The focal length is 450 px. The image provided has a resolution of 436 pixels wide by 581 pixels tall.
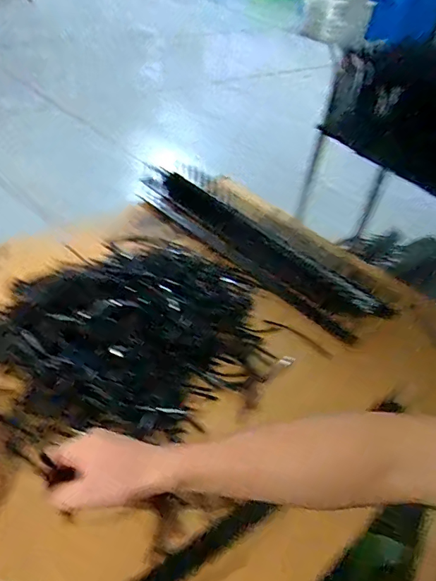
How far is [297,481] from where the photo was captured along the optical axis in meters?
0.427

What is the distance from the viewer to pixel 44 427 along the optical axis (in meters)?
0.576

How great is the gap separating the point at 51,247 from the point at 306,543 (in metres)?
0.663

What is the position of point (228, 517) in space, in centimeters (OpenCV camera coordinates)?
(1.2, 26.3, 52.6)

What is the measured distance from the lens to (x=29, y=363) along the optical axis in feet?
2.053

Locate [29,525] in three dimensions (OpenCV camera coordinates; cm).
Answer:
(-20.6, 25.7, 49.6)

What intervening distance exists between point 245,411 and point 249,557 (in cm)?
19.2

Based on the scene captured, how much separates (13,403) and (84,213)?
133.9 cm

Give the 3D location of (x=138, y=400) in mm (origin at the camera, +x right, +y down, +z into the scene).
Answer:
(-106, 148, 608)

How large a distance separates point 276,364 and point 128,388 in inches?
9.47

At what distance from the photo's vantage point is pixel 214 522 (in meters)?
0.522

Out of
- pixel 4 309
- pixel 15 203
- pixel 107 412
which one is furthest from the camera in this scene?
pixel 15 203

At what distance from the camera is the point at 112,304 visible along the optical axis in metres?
0.694

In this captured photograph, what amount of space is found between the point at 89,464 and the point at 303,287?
55.7 cm

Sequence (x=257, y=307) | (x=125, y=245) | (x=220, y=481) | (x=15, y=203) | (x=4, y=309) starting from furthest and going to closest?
(x=15, y=203) > (x=125, y=245) > (x=257, y=307) > (x=4, y=309) > (x=220, y=481)

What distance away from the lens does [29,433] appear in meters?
0.570

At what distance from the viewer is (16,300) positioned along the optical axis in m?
0.741

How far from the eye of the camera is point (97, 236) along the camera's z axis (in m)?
0.992

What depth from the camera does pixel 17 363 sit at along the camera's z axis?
0.628m

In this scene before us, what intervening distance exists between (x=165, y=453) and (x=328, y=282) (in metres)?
0.547

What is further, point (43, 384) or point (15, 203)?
point (15, 203)

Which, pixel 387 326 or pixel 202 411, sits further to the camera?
pixel 387 326

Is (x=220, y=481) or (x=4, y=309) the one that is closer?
(x=220, y=481)
